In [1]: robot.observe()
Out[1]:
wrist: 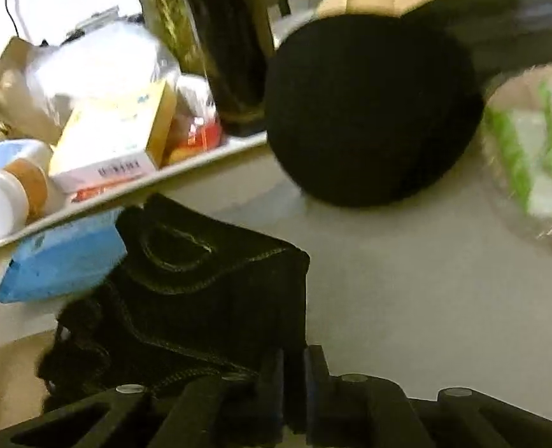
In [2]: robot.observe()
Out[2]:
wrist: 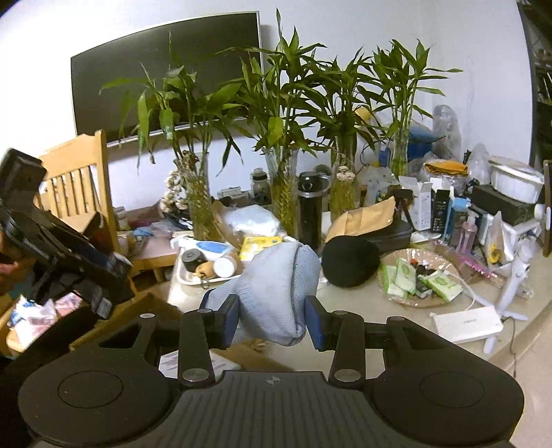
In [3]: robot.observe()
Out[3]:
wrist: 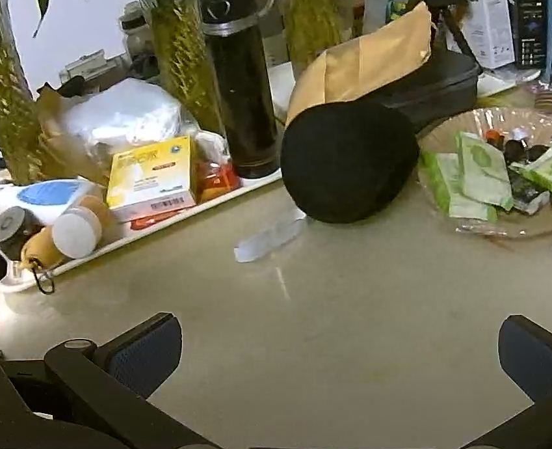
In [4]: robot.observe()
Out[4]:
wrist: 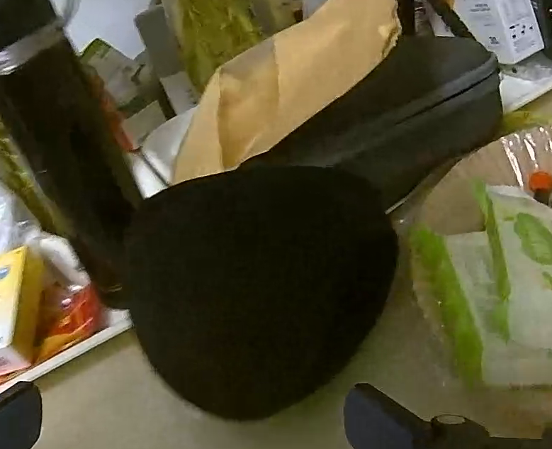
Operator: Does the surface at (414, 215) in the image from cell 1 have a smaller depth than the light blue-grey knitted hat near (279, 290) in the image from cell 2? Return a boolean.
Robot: false
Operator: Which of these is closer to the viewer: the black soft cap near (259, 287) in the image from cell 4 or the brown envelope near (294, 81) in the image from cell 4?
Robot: the black soft cap
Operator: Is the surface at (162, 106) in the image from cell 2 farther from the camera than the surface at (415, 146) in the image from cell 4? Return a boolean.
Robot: true
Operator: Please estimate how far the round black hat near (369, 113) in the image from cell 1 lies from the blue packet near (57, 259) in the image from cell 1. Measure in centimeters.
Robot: 23.8 centimetres
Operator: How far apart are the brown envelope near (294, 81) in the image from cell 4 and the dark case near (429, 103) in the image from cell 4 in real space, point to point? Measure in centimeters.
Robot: 8.8 centimetres
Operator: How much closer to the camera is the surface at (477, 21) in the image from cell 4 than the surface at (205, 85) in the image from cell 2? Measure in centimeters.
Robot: 50.8 centimetres
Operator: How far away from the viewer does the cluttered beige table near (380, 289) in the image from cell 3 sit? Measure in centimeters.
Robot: 43.0 centimetres
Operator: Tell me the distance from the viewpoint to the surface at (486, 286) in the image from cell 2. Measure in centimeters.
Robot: 49.6 centimetres
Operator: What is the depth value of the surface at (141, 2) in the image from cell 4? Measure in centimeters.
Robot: 87.2 centimetres
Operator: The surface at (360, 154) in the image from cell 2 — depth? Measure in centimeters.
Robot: 126.6 centimetres
